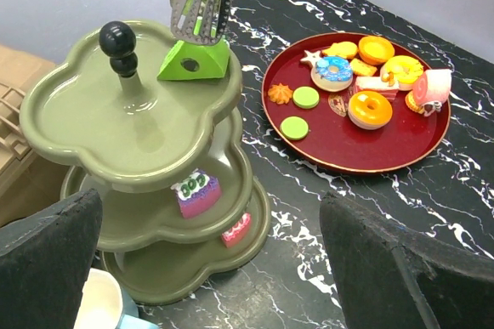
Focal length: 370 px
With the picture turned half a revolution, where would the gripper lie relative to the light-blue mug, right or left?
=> Left.
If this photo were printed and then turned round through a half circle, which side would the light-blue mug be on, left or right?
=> Right.
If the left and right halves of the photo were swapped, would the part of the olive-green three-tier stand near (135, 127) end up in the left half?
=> No.
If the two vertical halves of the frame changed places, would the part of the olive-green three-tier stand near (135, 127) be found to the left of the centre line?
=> No.
